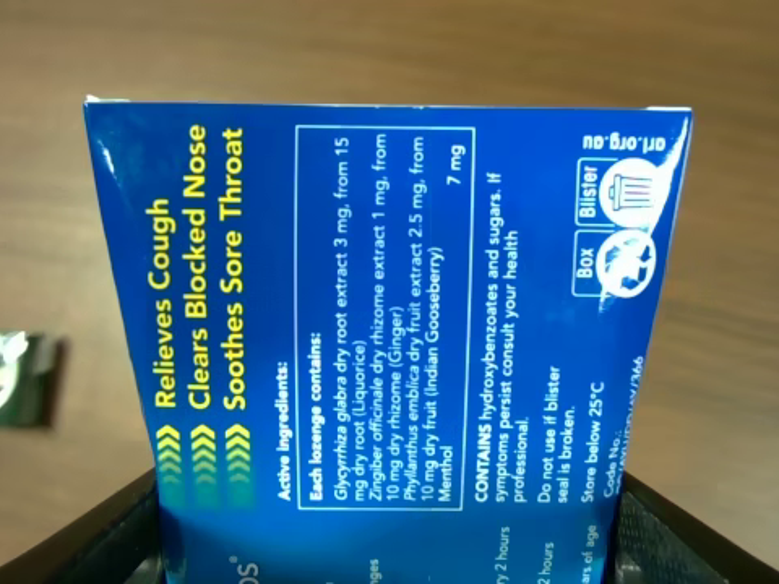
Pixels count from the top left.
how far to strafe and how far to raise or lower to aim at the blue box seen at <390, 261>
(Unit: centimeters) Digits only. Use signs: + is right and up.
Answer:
(-0.1, +4.2)
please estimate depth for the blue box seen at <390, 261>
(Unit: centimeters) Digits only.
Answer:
7.9
